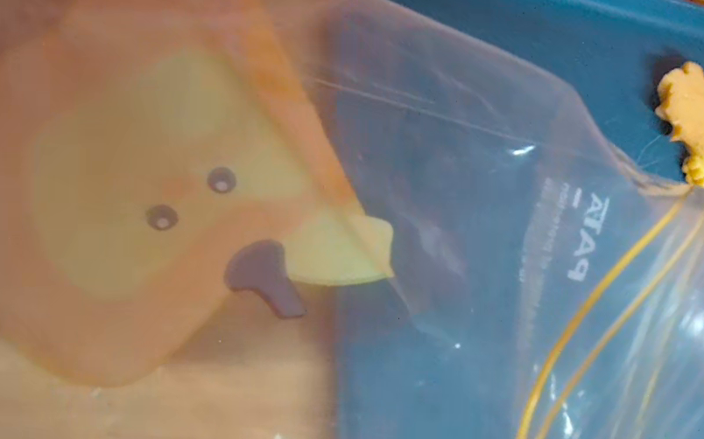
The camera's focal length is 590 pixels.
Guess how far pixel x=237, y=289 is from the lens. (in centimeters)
21 centimeters
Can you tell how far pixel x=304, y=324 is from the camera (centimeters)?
21 centimeters
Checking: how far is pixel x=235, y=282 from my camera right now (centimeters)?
21 centimeters
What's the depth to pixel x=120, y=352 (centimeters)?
20 centimeters
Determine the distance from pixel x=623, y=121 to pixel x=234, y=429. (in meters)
0.20 meters
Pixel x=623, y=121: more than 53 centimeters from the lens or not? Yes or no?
No
